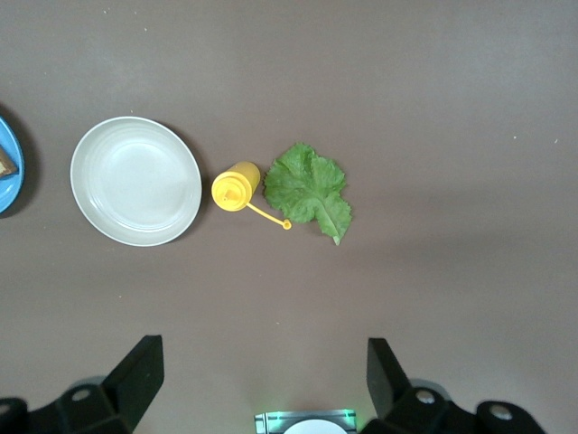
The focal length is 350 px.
By my estimate, the table at (263, 375) is 65 cm from the camera.
Looking through the camera, the spot at pixel (278, 51) is about 50 cm away.
The Euclidean distance from the table at (263, 375) to the spot at pixel (202, 93) measures 50 cm.
The spot at pixel (51, 191) is at a depth of 55 cm.
Along the camera's viewing axis, the spot at pixel (542, 238) is 57 cm out.
The spot at pixel (424, 113) is at a depth of 52 cm.
The range from the camera to the spot at pixel (202, 93) is 51 cm.
